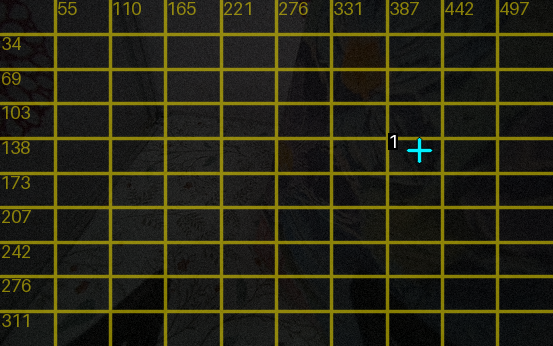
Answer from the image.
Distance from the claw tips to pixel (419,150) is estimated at 83 millimetres.
